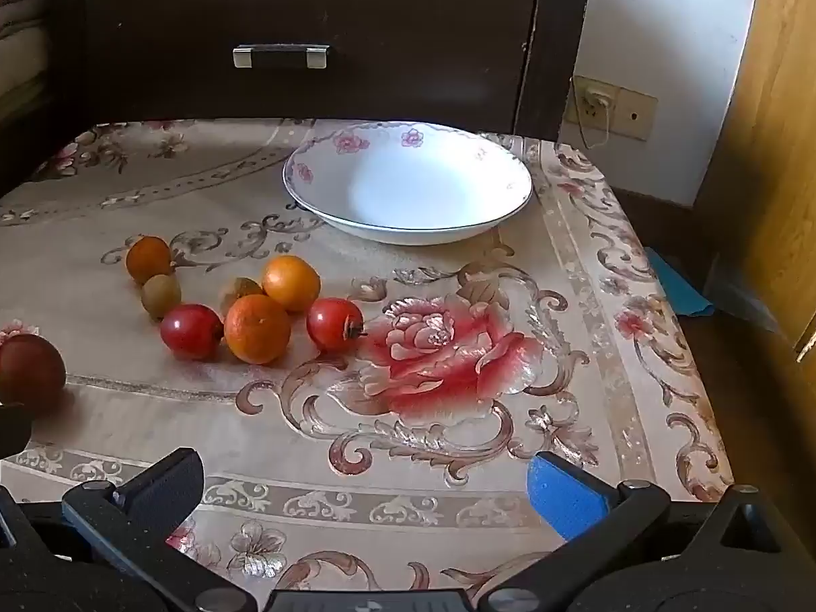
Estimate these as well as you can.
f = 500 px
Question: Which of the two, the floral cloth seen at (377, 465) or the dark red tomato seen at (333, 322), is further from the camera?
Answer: the dark red tomato

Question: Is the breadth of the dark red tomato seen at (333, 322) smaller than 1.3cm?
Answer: no

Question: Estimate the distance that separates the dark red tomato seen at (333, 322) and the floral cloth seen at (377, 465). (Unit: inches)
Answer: 3.0in

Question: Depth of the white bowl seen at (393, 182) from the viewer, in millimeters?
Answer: 394mm

